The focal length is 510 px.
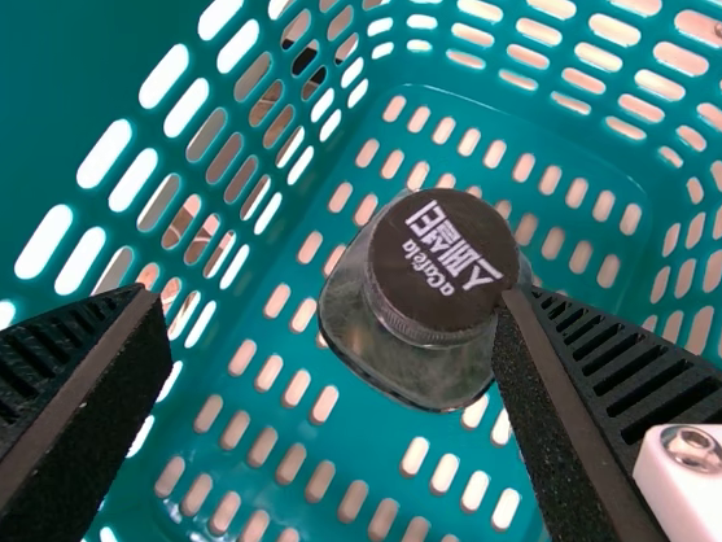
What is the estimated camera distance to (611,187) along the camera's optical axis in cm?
30.9

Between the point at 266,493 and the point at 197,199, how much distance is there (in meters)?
0.16

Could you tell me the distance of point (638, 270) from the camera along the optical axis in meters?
0.29

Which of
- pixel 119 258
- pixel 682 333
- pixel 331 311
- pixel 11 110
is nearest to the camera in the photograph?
pixel 11 110

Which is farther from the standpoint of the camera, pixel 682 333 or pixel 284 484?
pixel 284 484

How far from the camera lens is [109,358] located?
91mm

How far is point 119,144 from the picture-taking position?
0.554 feet

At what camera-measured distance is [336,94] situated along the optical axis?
282mm

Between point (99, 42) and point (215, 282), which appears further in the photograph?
point (215, 282)

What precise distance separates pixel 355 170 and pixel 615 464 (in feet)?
0.87

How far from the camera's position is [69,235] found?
0.547 feet

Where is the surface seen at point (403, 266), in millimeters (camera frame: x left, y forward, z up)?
(-11, 127, 1)

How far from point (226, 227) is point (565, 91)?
20.7 cm

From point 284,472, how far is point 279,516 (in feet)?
0.07

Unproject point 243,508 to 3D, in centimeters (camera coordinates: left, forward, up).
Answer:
(6.2, 26.9, -12.5)

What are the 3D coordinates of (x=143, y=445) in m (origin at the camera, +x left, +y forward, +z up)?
(0.112, 0.262, -0.089)

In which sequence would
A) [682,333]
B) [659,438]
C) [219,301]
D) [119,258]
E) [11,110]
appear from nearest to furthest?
[659,438]
[11,110]
[119,258]
[682,333]
[219,301]

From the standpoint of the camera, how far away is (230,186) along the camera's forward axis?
233 mm

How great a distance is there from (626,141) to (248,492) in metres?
0.29

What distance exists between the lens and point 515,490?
267 mm

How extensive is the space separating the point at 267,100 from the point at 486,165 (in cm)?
14.8

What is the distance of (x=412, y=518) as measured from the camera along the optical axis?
0.871 feet
